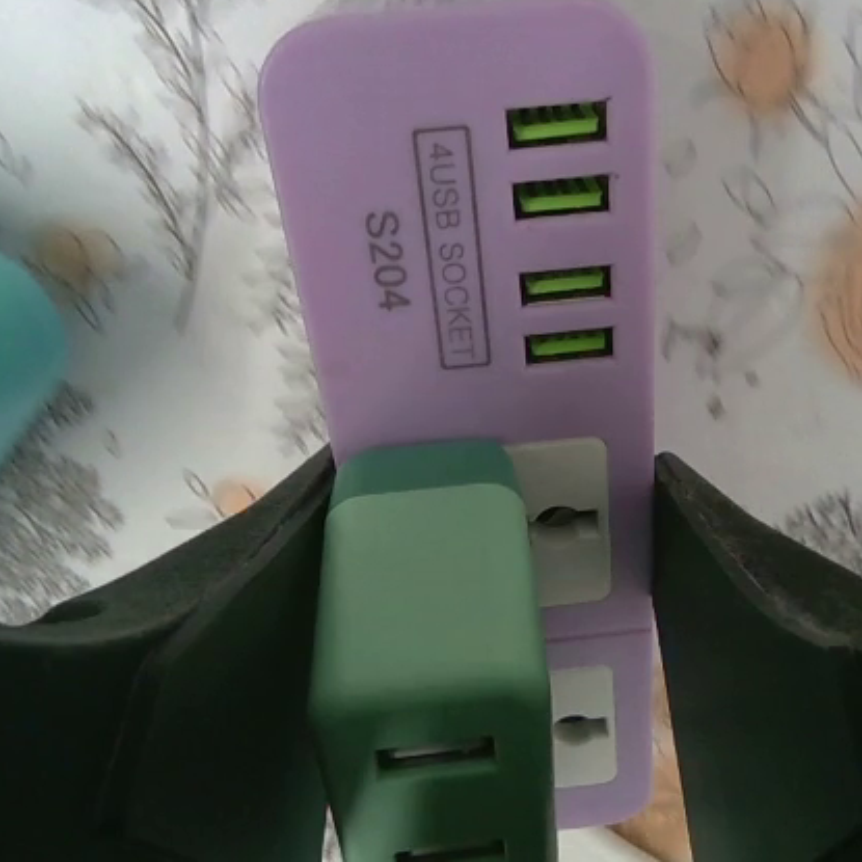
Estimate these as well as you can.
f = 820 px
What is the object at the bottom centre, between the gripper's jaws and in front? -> a green plug-in USB adapter
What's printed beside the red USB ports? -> The USB ports are green; beside them is "4USB SOCKET".
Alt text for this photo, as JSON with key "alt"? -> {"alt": "A gripper around a power strip on a floral-patterned surface"}
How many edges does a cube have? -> 12
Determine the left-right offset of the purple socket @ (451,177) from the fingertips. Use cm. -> 0.7 to the left
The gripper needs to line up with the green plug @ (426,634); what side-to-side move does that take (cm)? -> 0.9 to the left
